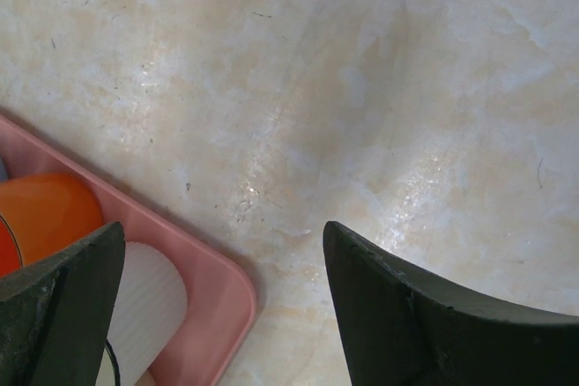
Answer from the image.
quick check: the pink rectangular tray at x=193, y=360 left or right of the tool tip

left

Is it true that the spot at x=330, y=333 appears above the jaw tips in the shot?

no

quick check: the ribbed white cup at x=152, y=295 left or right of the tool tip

left

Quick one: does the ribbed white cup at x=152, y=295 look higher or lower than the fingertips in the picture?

lower

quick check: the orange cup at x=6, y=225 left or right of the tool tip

left

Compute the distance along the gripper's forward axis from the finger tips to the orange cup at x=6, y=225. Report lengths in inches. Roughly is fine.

2 in

